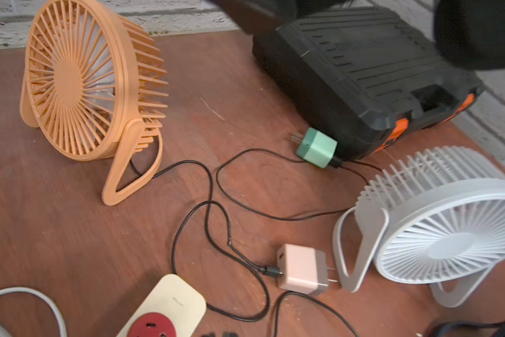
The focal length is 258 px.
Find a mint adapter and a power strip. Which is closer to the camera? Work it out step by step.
Mint adapter: at (315, 153), depth ≈ 34.7 cm
Power strip: at (177, 301), depth ≈ 20.5 cm
Compare the depths: 20.5 < 34.7
Answer: power strip
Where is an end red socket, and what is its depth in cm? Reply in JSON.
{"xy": [150, 335], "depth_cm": 18.7}
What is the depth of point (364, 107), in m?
0.333
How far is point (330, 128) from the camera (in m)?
0.365
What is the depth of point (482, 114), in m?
0.522
